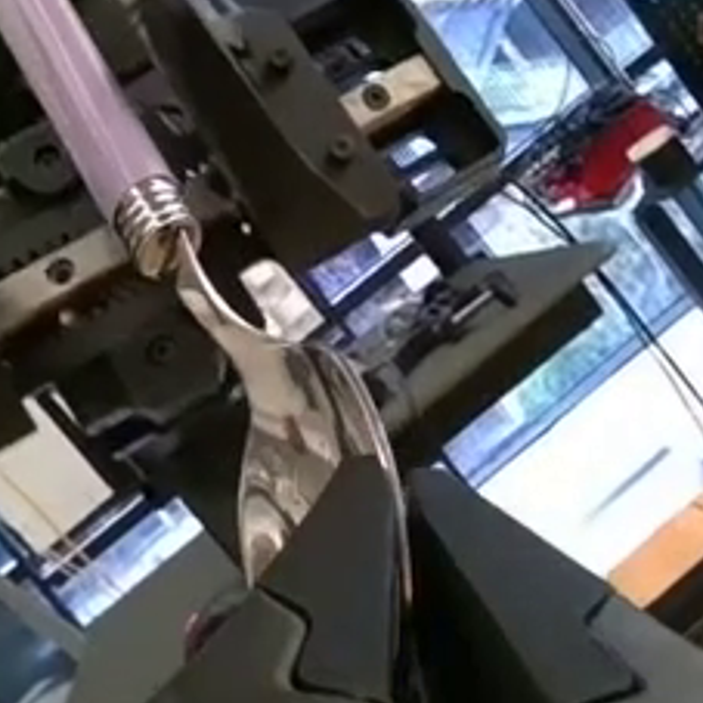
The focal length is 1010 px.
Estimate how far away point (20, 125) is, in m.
0.248
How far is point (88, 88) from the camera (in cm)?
13.9
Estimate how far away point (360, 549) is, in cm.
8.1
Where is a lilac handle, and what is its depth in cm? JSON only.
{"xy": [41, 26], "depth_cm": 14.4}
